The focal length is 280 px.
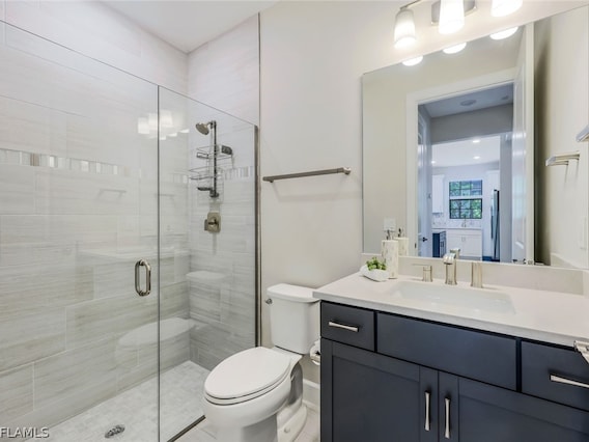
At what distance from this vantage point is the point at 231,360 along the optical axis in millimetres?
1491

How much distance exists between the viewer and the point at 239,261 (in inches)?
84.5

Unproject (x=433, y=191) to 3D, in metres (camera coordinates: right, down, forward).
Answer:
(0.75, -0.16, 1.44)

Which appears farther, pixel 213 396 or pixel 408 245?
pixel 408 245

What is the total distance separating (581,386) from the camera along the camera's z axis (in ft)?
2.29

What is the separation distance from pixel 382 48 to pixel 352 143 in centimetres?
55

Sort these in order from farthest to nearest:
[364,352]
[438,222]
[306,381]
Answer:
[306,381]
[438,222]
[364,352]

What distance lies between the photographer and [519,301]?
1.02m

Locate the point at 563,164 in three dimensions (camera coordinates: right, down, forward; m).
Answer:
(1.12, -0.23, 1.10)

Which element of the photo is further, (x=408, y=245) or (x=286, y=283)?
(x=286, y=283)

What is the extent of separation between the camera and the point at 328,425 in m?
1.19

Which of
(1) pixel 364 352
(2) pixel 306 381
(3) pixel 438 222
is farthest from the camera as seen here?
(2) pixel 306 381

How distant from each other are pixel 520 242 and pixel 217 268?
1.91m

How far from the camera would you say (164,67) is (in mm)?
2425

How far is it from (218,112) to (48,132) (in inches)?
40.2

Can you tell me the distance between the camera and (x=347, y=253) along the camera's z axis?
1.68 meters

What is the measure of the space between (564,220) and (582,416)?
749 mm

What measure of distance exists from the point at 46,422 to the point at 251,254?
1467 millimetres

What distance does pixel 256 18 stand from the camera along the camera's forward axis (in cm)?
212

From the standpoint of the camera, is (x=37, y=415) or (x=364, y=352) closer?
(x=364, y=352)

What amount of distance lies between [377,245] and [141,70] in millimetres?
2253

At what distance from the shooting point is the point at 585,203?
3.35 feet

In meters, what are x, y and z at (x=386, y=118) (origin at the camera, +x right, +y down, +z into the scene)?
(0.52, -0.58, 1.55)
